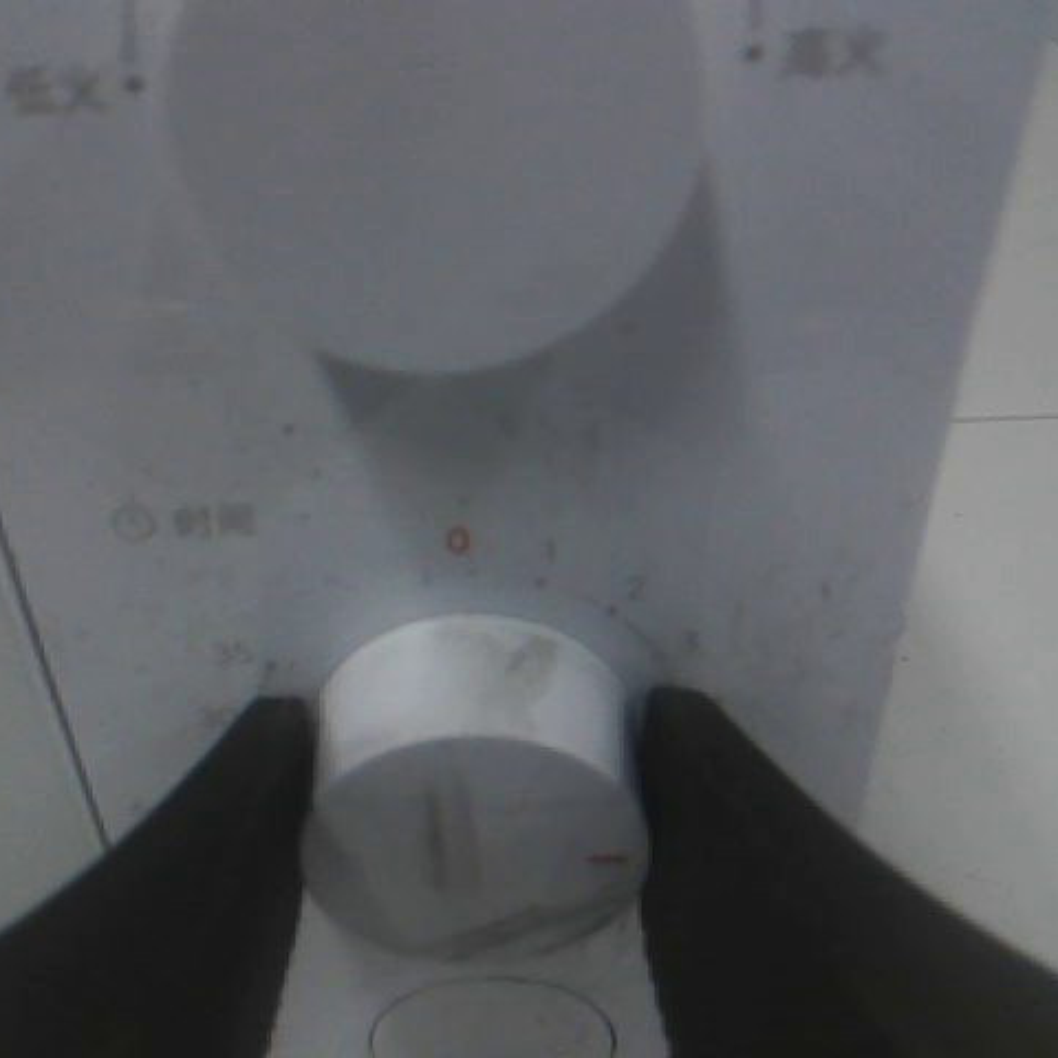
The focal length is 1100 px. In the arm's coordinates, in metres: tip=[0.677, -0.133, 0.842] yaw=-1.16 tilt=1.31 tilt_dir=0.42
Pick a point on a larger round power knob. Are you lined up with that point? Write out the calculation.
Larger round power knob: at (437, 164)
Going straight down, the gripper lands at: (470, 771)
Gap right in the image: about -0.002 m
Gap up in the image: about -0.005 m (measured in the arm's xy plane; from this camera angle, the point appears above the landing spot)
Image right, in the arm's axes = (cos(yaw), sin(yaw)) = (cos(-1.16), sin(-1.16)) = (0.399, -0.917)
Image up, in the arm's axes = (-sin(yaw), cos(yaw)) = (0.917, 0.399)
Move = gap right * image right + gap up * image up = -0.002 * (0.399, -0.917) + (-0.005) * (0.917, 0.399) = (-0.005, 0.000) m
Goal = tip + move = (0.677, -0.133) + (-0.005, 0.000) = (0.672, -0.133) m
Length of the move = sqrt((-0.005)^2 + 0.000^2) = 0.005 m
Lined up (within 0.02 m)? 0.005 < 0.02, so yes
